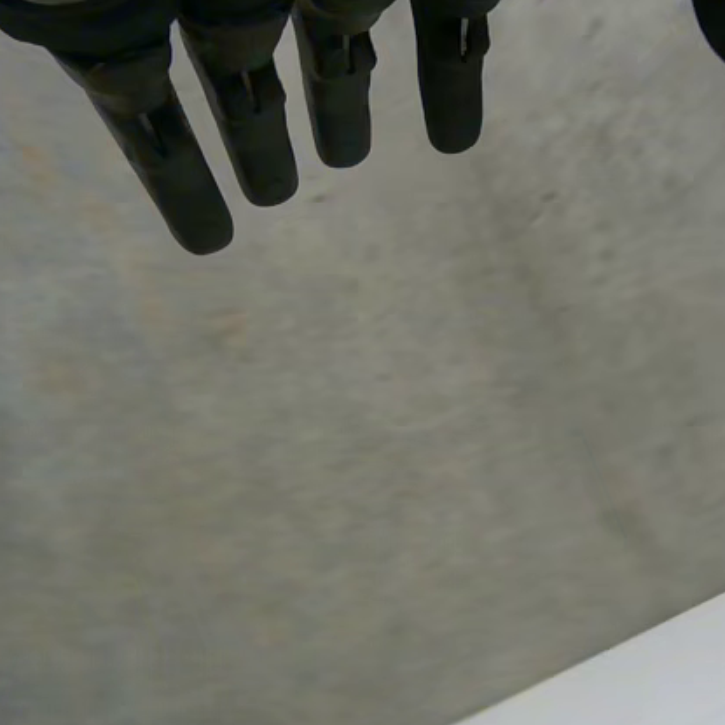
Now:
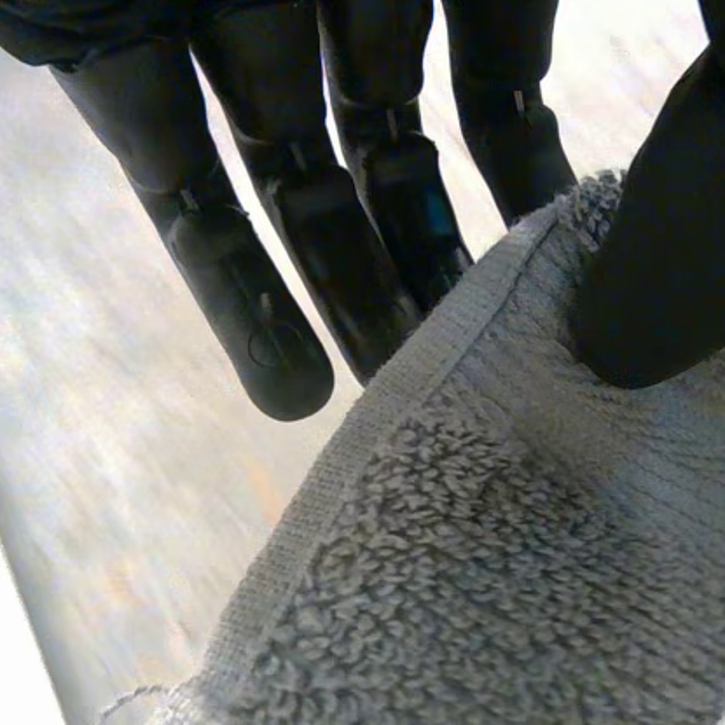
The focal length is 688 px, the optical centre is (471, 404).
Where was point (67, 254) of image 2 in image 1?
out of view
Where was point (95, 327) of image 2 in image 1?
out of view
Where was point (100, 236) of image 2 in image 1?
out of view
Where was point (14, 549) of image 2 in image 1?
out of view
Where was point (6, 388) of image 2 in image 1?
out of view
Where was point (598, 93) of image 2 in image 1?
out of view
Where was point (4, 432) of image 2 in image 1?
out of view
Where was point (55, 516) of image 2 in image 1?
out of view
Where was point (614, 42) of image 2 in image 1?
out of view
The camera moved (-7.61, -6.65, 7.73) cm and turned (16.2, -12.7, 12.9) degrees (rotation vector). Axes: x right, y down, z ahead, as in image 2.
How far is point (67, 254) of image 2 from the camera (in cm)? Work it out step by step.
In image 1: out of view, so can't triangulate
Depth ≈ 69.5 cm
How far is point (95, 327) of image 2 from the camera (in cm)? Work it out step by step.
In image 1: out of view, so can't triangulate
Depth ≈ 66.5 cm
